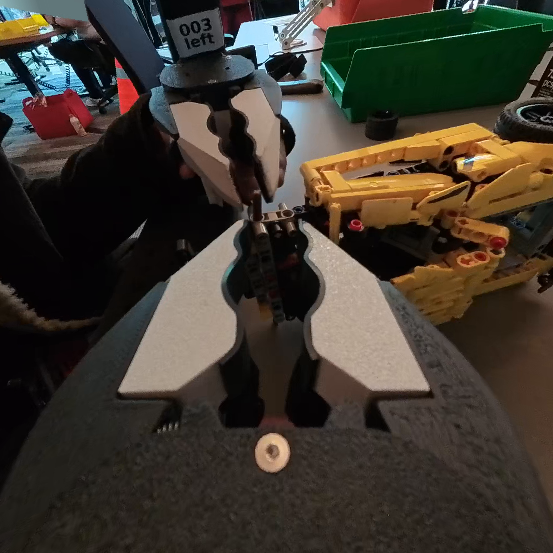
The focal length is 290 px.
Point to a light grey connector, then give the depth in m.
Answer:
[273, 215], 0.145 m

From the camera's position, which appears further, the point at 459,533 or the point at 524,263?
the point at 524,263

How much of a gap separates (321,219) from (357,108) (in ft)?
1.254

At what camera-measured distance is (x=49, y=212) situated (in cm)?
30.6

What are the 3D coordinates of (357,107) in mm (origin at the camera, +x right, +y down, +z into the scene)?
(127, -265, 426)

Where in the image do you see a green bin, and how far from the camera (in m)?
(417, 67), 0.381 m

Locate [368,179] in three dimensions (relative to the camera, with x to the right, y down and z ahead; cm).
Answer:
(4.6, -4.9, 13.9)

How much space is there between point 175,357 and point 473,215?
0.148m

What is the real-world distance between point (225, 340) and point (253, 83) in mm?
202

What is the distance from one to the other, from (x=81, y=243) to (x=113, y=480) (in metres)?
0.340

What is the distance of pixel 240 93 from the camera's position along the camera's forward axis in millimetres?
195

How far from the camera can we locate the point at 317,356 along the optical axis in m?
0.072

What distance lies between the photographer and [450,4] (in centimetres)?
96.7

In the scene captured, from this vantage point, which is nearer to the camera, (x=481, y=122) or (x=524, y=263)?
(x=524, y=263)

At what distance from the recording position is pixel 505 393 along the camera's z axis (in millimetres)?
178

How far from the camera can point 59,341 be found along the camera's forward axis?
0.300m

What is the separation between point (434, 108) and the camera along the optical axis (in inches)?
17.13

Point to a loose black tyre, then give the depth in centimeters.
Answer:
(382, 128), 38.7 centimeters

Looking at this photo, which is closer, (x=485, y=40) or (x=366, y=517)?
(x=366, y=517)

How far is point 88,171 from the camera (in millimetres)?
296
